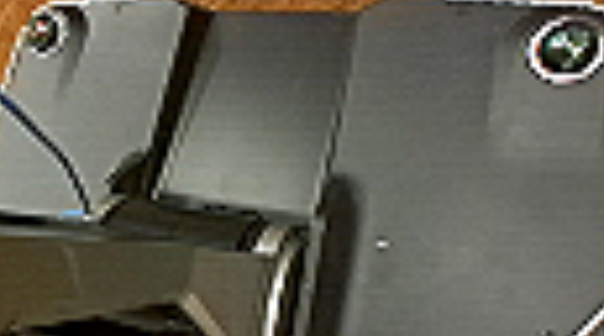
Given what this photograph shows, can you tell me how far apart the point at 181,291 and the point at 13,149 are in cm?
40.5

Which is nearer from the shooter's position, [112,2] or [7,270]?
[7,270]

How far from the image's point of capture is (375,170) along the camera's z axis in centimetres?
42.8

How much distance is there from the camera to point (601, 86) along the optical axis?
1.367 feet

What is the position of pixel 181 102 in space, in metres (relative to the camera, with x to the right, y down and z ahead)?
(-0.133, -0.072, 0.518)

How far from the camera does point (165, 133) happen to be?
1.634ft

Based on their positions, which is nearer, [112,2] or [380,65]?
[380,65]

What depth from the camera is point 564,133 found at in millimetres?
413

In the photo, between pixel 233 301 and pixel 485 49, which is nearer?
pixel 233 301

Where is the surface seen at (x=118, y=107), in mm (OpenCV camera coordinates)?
(-199, -65, 506)

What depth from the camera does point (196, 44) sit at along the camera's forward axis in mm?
538

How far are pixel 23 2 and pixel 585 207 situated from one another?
0.992 m

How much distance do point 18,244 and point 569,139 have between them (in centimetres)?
41.1

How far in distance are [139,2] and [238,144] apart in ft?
0.693

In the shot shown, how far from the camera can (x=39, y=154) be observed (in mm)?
513

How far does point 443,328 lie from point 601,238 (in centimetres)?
14.0

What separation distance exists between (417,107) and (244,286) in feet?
0.777

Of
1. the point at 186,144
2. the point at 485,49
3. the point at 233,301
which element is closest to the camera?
the point at 233,301

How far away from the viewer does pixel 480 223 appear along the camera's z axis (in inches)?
15.92

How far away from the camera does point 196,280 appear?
0.248 m

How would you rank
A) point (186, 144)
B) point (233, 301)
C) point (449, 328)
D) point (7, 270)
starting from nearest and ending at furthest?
point (7, 270) → point (233, 301) → point (449, 328) → point (186, 144)

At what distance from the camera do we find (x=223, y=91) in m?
0.524

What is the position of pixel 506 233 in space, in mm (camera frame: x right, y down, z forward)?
(167, 55, 399)
